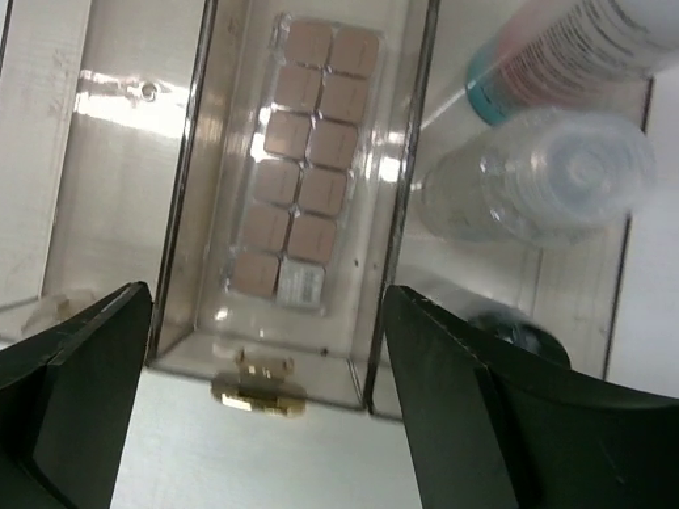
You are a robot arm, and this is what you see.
Relative to the end effector, the bottle located at x=604, y=22 falls on the right.
Along where the gripper points, the separation between its tips and the bottle located at x=604, y=22 is 45 mm.
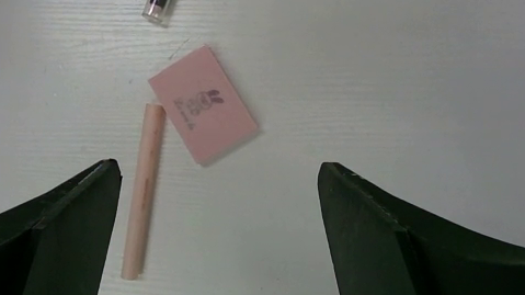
Relative to the end effector, the stick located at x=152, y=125 falls on the left.
Along where the gripper points, the separation between its tips and the stick is 120 mm.
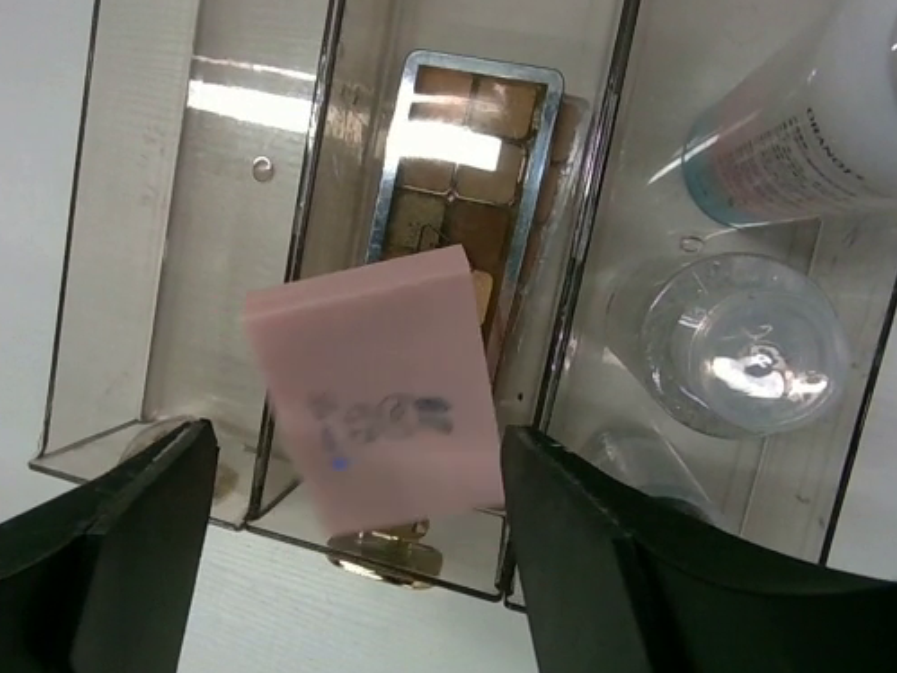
Relative to the end effector, the bottle located at x=825, y=134 falls on the right.
Along where the gripper points, the separation between its tips and the bottle located at x=825, y=134 is 30 mm.
